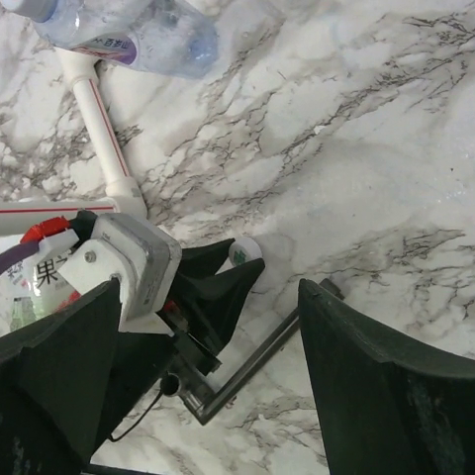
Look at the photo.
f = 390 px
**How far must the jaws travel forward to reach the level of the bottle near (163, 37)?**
8.9 in

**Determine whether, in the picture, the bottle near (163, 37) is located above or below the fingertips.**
above

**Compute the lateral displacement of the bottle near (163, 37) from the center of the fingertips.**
left: 1.5 in

